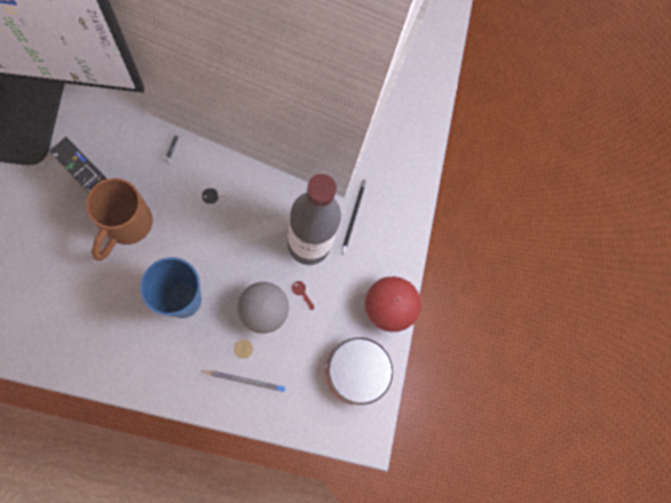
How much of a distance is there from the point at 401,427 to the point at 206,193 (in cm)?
96.6

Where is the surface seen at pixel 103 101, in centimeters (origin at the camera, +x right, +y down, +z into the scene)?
(-33.8, -22.0, 85.3)

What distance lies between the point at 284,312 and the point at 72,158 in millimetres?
332

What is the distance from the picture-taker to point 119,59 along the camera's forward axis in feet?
2.221

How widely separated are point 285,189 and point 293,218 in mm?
170

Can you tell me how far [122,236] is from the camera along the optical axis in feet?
2.507

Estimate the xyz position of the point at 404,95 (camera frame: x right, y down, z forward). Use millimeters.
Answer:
(103, -234, 902)

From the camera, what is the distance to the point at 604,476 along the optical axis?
1582 millimetres

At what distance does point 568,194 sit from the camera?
176.3cm

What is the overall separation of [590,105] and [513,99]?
0.232m

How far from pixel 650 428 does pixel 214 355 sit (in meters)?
1.330

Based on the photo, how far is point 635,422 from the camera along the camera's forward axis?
1624 mm

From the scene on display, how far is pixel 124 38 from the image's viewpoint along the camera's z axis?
66.2 cm

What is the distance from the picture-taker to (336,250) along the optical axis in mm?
834

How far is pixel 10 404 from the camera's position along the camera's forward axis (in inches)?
57.99

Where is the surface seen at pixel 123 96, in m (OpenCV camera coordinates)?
(-0.310, -0.226, 0.858)

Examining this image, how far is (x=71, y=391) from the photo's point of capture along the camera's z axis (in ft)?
2.476

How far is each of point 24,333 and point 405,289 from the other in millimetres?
498
